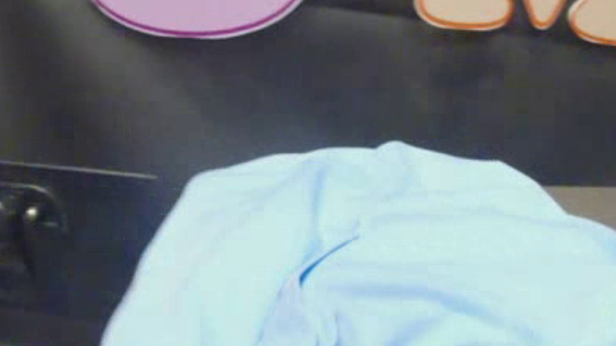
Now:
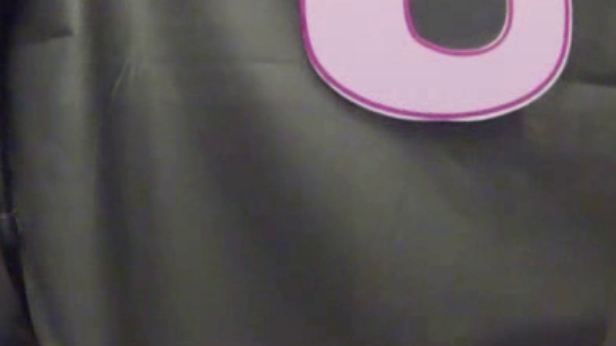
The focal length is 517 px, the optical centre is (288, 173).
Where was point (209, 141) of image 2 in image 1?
[11, 54]
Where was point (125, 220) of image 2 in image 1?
out of view
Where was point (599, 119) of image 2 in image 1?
[359, 45]
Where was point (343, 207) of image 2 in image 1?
[107, 106]
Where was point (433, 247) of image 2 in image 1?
[179, 142]
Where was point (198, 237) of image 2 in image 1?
[6, 127]
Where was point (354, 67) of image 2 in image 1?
out of view
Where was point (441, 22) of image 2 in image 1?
out of view
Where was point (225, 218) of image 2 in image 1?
[24, 113]
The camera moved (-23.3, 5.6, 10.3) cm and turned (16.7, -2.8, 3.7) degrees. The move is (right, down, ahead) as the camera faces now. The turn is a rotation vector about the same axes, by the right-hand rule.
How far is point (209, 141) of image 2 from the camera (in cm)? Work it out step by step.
In image 1: (11, 54)
Lens distortion: too large to triangulate
Depth ≈ 47.1 cm
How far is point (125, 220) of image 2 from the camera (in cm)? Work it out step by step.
In image 1: out of view, so can't triangulate
Depth ≈ 45.0 cm
